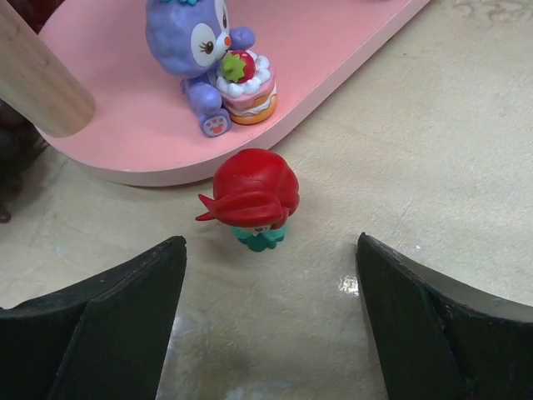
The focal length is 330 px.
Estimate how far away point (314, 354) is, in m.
0.138
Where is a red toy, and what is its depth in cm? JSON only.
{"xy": [256, 196], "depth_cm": 11.4}
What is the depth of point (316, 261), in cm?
15.3
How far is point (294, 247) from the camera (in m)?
0.157
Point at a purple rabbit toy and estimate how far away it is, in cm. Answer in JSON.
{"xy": [189, 35], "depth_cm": 11.3}
